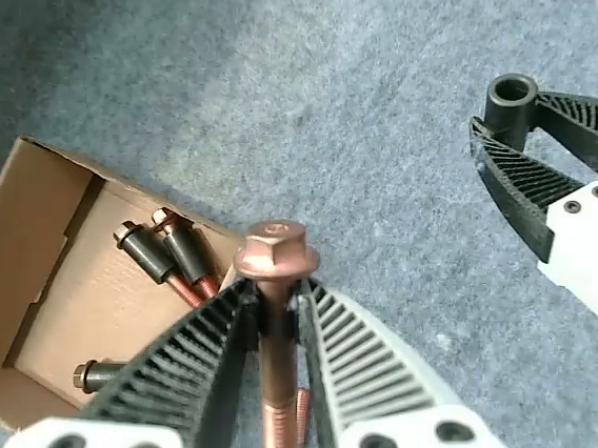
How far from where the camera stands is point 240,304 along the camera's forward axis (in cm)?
11.4

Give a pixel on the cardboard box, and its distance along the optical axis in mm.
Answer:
(15, 251), 294 mm

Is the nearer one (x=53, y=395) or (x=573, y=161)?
(x=573, y=161)

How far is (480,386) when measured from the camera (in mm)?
276

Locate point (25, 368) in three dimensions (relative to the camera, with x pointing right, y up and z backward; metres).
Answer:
(-0.185, -0.098, -0.319)

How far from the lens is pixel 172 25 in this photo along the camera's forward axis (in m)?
0.321

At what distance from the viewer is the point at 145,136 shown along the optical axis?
319 millimetres

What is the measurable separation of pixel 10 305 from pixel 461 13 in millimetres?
339

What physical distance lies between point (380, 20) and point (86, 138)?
21.2cm

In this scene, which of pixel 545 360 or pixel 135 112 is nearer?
pixel 545 360

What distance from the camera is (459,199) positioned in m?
0.284

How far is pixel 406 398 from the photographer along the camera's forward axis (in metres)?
0.085

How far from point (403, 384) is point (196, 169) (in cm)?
25.0

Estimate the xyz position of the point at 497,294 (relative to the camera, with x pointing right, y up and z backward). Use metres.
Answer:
(0.114, -0.041, -0.278)

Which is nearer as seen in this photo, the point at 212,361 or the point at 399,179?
the point at 212,361

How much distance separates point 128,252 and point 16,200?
7.2 cm

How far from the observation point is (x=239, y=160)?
0.307 m

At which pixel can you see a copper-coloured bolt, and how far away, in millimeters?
[276,253], 109 millimeters

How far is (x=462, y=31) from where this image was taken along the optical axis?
0.290 m
